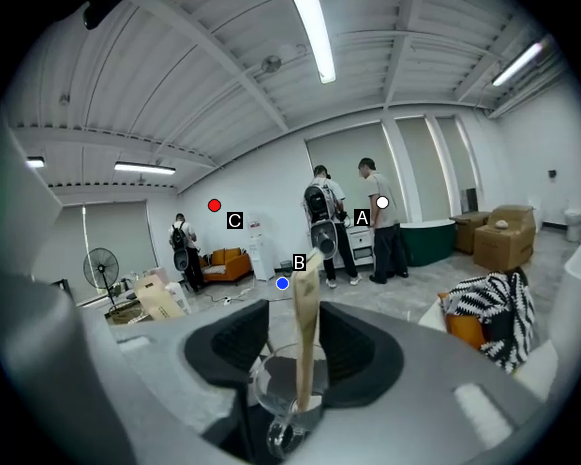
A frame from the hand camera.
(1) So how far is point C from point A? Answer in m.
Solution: Approx. 3.65 meters.
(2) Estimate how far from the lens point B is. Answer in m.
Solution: Approx. 2.43 meters.
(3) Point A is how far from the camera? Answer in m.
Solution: Approx. 1.43 meters.
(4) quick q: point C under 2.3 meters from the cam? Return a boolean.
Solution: False
